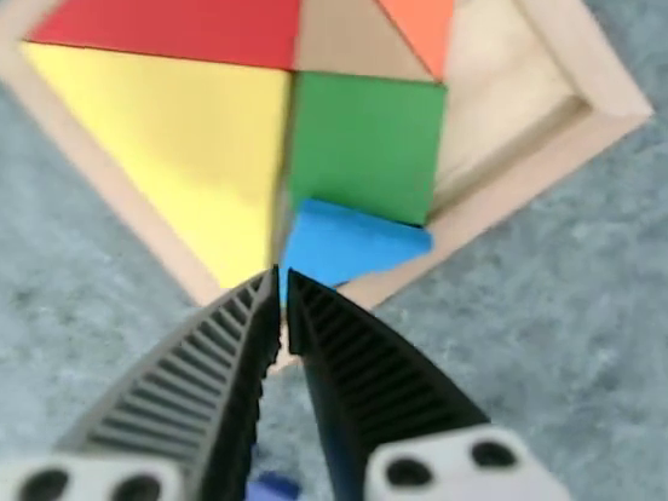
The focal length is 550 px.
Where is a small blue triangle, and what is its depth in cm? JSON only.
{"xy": [338, 243], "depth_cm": 14.3}
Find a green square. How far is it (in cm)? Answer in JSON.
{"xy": [367, 132], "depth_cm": 13.9}
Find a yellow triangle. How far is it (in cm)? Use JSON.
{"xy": [193, 128], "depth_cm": 14.4}
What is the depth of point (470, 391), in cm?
16.4
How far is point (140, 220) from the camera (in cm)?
15.2
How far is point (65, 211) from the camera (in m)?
0.161
